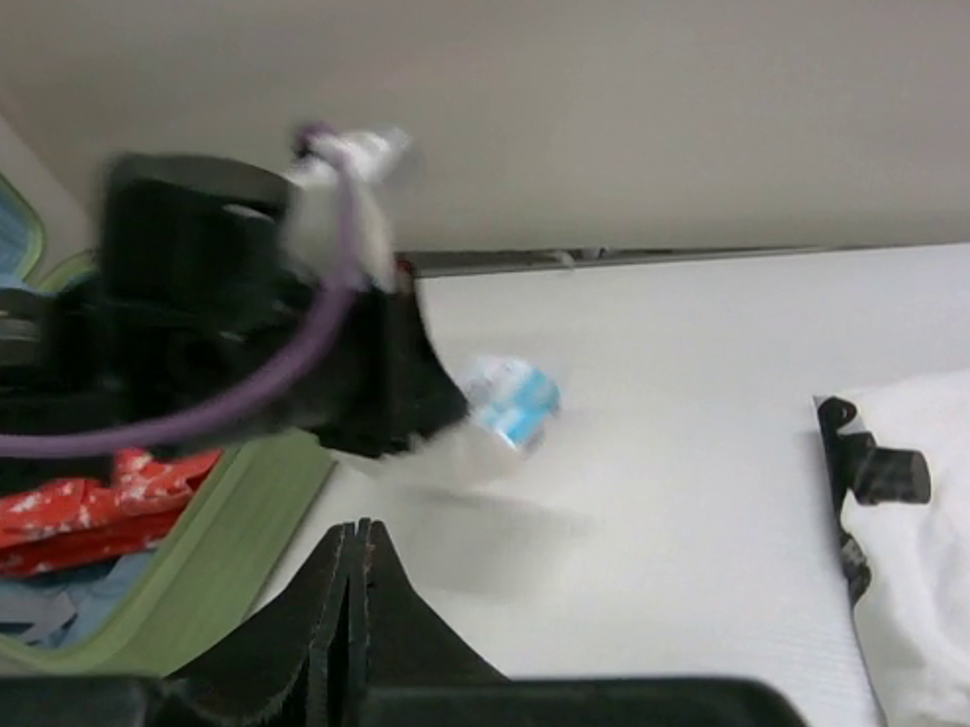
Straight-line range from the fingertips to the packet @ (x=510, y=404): 33 centimeters.
